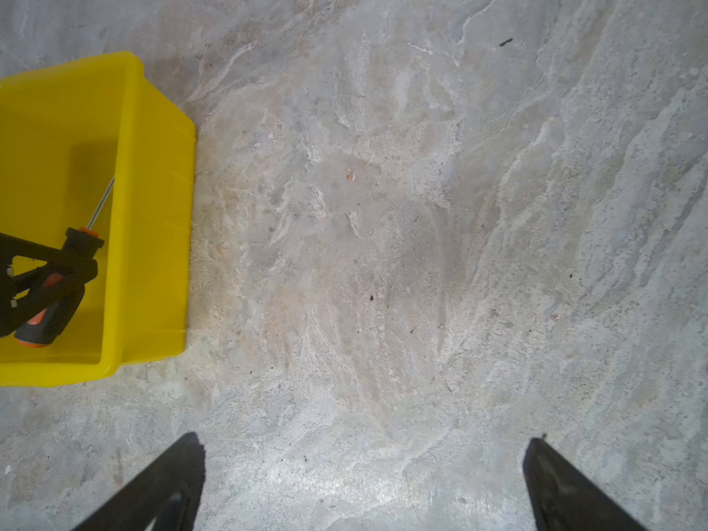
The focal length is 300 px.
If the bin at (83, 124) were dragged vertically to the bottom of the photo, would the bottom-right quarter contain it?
no
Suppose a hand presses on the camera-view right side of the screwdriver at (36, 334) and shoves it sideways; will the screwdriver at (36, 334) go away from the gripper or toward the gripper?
away from the gripper
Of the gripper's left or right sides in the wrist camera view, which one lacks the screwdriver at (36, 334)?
right
